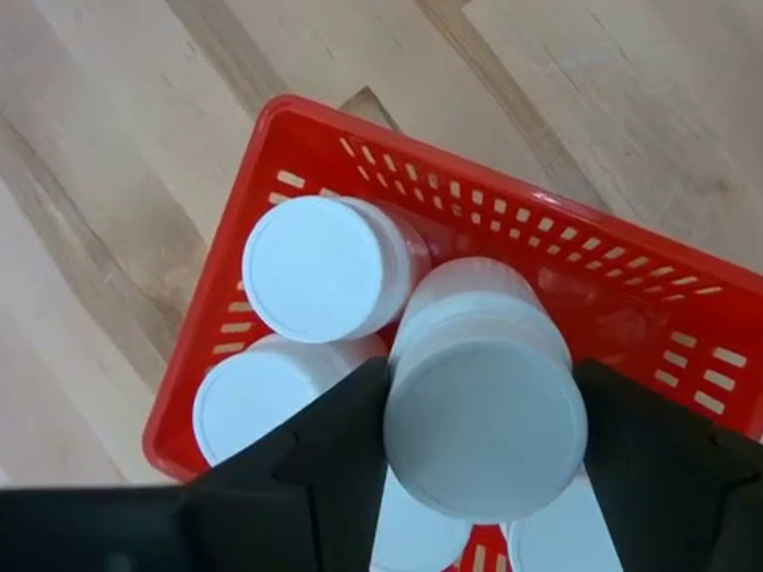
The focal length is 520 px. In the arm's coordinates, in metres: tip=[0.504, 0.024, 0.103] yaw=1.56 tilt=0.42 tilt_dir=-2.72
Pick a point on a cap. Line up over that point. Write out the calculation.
Cap: at (484, 343)
Spot straight below the gripper: (484, 380)
Gap right in the picture ≈ 0.002 m
Gap up in the picture ≈ 0.009 m
Picture right, in the arm's axes = (cos(yaw), sin(yaw)) = (cos(1.56), sin(1.56)) = (0.011, 1.000)
Picture up, in the arm's axes = (-sin(yaw), cos(yaw)) = (-1.000, 0.011)
Move = gap right * picture right + gap up * picture up = 0.002 * (0.011, 1.000) + 0.009 * (-1.000, 0.011) = (-0.009, 0.002) m
Target = tip + move = (0.504, 0.024) + (-0.009, 0.002) = (0.495, 0.026) m
Distance to move = sqrt((-0.009)^2 + 0.002^2) = 0.009 m
Lined up before moving (within 0.02 m)? 0.009 < 0.02, so yes
